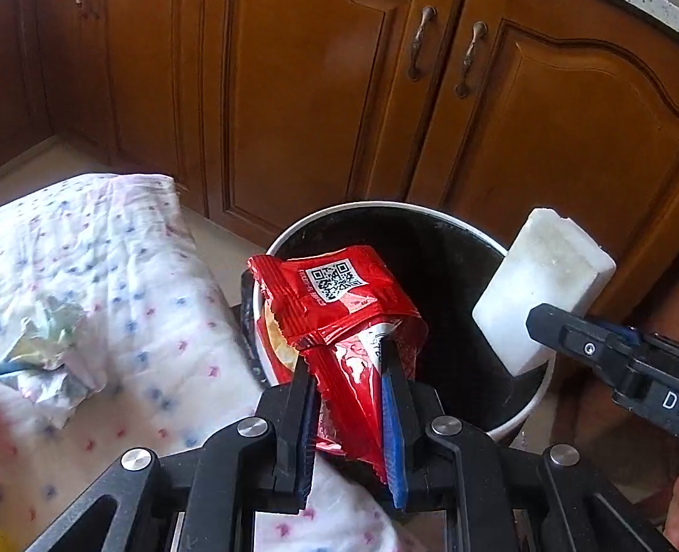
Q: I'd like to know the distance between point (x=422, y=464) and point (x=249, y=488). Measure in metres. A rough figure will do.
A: Around 0.03 m.
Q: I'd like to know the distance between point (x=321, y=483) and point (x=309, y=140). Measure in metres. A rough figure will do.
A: Around 0.58 m.
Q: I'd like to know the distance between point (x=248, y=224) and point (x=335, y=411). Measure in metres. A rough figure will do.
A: Around 0.81 m.
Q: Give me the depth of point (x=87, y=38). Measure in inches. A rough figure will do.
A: Around 29 in.
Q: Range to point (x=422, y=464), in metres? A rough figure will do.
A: Around 0.07 m.
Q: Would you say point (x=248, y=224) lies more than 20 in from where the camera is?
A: Yes.
